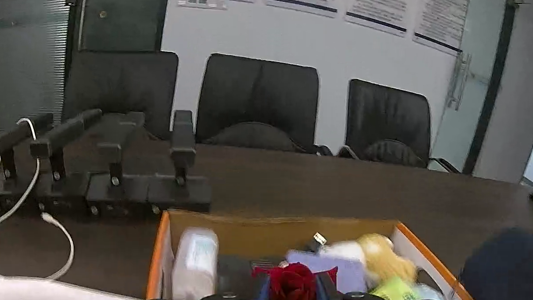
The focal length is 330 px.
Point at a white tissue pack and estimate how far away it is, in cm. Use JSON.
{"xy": [196, 262], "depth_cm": 31.1}
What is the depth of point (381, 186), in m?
0.771
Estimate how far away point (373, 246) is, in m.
0.413
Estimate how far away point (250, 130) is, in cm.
126.4
